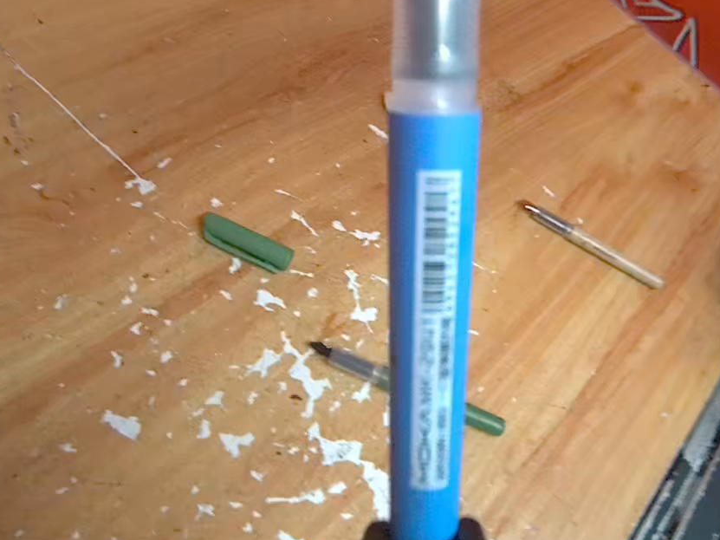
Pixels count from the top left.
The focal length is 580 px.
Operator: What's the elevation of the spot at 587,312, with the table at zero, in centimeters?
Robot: It's 0.0 cm up.
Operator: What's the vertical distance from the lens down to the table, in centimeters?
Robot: The camera is at 32.9 cm.
